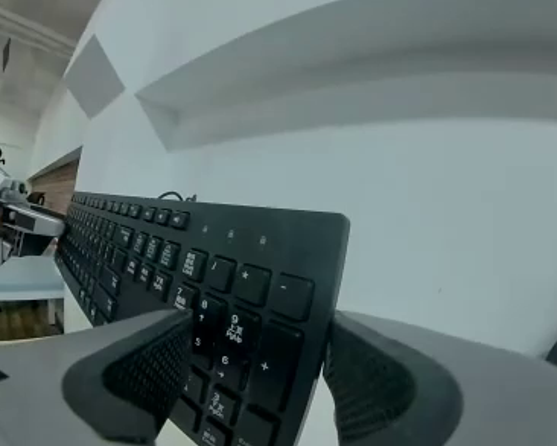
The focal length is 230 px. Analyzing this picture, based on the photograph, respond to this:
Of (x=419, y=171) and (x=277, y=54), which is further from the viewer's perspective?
(x=277, y=54)

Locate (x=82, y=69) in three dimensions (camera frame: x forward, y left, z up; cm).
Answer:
(52.5, 67.2, 51.8)

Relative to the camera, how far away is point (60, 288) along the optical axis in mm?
748

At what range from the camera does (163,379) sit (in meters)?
0.08

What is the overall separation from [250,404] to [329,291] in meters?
0.06

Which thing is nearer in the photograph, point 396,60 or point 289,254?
point 289,254

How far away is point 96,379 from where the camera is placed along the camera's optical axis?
4.7 cm

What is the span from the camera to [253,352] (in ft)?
0.32

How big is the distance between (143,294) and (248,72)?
539mm

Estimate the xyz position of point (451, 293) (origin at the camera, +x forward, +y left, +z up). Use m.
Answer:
(0.326, -0.279, -0.118)

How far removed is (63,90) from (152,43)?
2.46 meters

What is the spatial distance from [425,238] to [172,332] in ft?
1.28

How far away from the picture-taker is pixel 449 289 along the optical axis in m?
0.33

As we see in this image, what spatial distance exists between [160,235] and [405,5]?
0.47 meters

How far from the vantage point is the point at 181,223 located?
4.81 inches

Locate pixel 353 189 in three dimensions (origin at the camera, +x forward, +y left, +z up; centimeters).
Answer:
(41.4, -14.0, 6.0)

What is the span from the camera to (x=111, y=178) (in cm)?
55.3

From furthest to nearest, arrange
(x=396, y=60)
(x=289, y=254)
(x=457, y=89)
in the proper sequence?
(x=396, y=60)
(x=457, y=89)
(x=289, y=254)

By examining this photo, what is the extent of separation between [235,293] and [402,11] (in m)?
0.47

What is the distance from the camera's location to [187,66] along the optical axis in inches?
17.72

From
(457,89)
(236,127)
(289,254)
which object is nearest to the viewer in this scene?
(289,254)

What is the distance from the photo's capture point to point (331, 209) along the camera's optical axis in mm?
433

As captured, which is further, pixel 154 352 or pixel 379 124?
pixel 379 124
